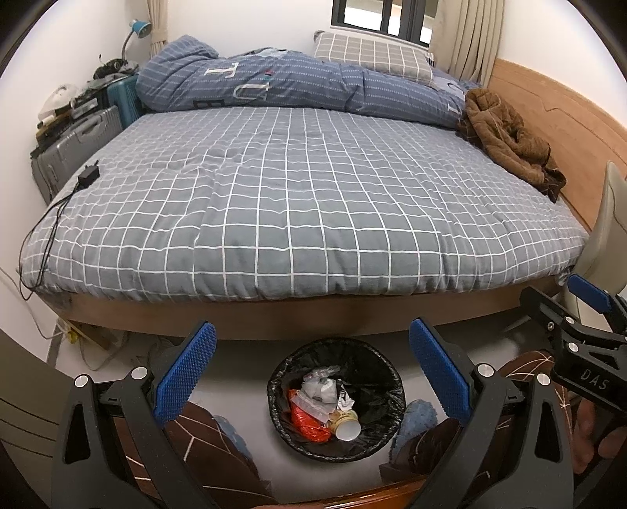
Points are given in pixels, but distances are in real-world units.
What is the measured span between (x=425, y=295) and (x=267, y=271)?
0.959ft

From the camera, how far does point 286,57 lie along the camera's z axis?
0.760 m

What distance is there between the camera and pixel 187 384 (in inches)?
3.06

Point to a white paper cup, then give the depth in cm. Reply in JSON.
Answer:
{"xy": [348, 428], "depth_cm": 48.3}

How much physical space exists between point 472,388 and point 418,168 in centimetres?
60.5

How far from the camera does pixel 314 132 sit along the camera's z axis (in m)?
0.671

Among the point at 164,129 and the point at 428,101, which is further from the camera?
the point at 428,101

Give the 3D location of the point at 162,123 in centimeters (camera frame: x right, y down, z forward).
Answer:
(-61.7, -55.5, 74.3)

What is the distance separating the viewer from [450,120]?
3.047 ft

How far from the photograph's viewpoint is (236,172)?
0.435 meters

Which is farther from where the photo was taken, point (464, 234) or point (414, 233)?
point (464, 234)

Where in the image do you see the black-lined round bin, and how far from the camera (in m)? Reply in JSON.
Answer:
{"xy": [391, 376], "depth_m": 0.464}

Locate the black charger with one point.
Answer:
(89,177)

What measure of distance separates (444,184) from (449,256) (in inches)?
10.19

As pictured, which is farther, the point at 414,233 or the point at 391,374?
the point at 391,374

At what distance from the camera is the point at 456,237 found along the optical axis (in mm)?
382

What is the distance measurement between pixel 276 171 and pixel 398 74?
37.21 inches

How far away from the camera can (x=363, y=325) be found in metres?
0.483

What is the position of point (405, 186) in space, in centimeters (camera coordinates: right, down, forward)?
(20.2, -15.1, 47.4)

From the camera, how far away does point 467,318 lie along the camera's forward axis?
0.556 meters
